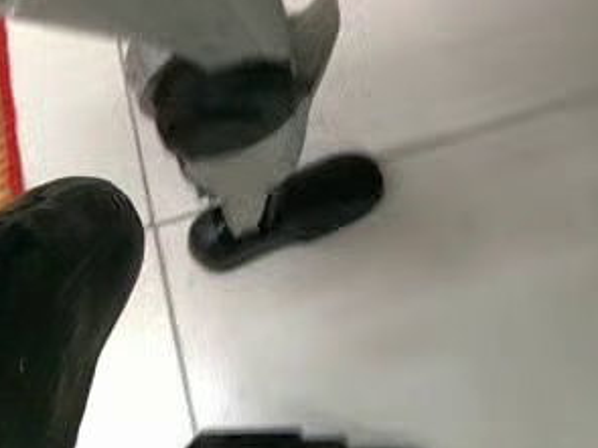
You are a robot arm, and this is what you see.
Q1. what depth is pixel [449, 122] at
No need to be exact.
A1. 75 centimeters

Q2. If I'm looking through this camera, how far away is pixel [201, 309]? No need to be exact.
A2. 72 centimeters

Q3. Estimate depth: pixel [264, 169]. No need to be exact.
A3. 46 centimeters

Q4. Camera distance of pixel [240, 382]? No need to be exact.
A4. 70 centimeters

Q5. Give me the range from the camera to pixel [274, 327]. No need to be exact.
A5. 71 centimeters

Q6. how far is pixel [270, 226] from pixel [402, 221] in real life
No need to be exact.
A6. 12 centimeters

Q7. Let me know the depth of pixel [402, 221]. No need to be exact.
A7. 73 centimeters

